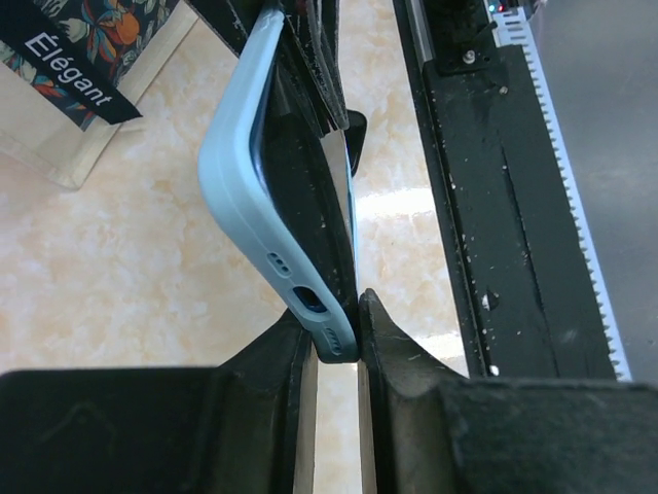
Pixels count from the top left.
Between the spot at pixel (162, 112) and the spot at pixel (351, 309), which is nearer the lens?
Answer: spot at pixel (351, 309)
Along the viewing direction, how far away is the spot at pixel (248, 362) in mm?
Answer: 80
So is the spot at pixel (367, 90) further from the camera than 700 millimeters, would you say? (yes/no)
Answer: no
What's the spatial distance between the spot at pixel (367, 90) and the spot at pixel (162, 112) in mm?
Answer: 225
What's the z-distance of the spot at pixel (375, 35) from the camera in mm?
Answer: 459
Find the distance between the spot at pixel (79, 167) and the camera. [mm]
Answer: 410
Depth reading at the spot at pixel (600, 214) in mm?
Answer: 406
